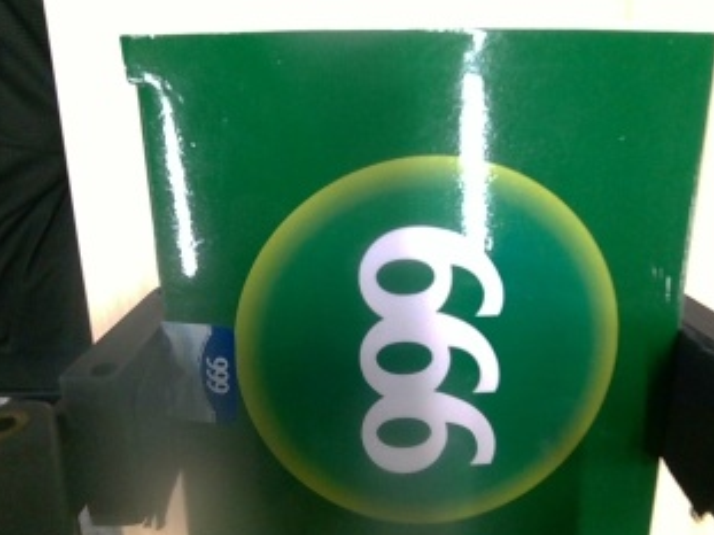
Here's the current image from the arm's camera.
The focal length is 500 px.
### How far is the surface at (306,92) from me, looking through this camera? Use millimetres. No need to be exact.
Around 67 mm.

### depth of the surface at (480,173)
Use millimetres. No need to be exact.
Around 69 mm.

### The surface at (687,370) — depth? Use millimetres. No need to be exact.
Around 74 mm.

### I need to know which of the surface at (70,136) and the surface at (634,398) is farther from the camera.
The surface at (70,136).

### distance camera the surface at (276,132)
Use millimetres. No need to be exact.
Around 69 mm.

